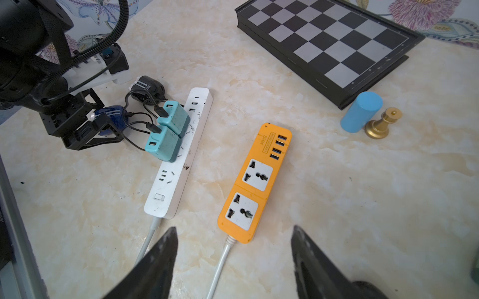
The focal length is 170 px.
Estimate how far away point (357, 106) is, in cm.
22.3
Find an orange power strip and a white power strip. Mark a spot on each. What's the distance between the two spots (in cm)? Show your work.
Orange power strip: at (240, 216), depth ≈ 21.6 cm
White power strip: at (162, 202), depth ≈ 24.8 cm
Offset across the image ≈ 11.5 cm
Depth offset = 24.8 − 21.6 = 3.2 cm
Total distance = √(offset across the image² + depth offset²) = √(11.5² + 3.2²) = 11.9 cm
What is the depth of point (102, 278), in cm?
24.4
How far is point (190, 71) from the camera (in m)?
0.394
